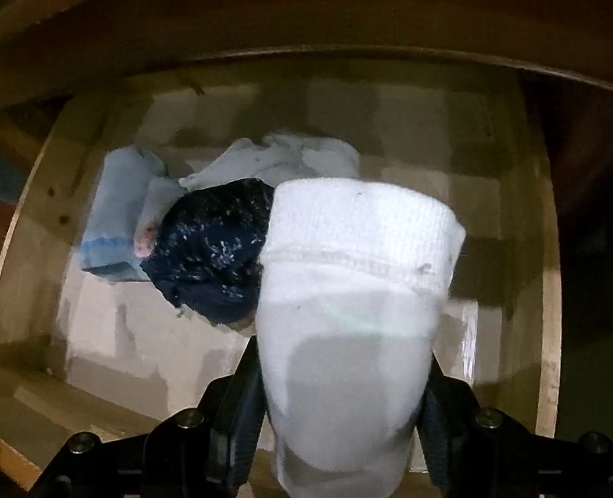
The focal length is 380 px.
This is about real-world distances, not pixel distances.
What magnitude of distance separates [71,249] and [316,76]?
0.841 feet

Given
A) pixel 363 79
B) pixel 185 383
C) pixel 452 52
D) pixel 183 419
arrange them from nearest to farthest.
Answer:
1. pixel 183 419
2. pixel 452 52
3. pixel 185 383
4. pixel 363 79

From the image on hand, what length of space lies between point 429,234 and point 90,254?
0.790ft

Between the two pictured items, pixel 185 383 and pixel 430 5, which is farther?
pixel 185 383

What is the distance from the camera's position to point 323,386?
0.089 m

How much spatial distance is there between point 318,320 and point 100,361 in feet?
0.768

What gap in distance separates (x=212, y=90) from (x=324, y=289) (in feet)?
0.940

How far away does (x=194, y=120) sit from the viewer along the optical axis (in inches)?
12.14

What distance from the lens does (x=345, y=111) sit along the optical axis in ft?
0.924

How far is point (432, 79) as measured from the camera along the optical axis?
26.6 centimetres

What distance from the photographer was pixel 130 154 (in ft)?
0.844

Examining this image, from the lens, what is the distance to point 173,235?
187 millimetres

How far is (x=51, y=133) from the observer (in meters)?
0.250

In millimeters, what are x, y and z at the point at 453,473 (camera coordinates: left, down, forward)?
(-29, 47, 64)

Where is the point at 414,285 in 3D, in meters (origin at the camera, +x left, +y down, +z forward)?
(-0.026, 0.009, 0.087)

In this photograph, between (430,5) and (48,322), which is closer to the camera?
(430,5)

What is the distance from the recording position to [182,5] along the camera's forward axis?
10.9 centimetres

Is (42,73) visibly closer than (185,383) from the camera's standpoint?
Yes

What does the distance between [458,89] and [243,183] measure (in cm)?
20.0

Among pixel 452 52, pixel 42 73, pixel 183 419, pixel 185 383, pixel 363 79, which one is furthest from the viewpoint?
pixel 363 79

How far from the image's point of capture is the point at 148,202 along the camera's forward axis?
0.238 m

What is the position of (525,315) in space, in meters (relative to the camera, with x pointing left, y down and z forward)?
(-0.111, 0.035, 0.167)

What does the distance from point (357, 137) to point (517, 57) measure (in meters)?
0.171
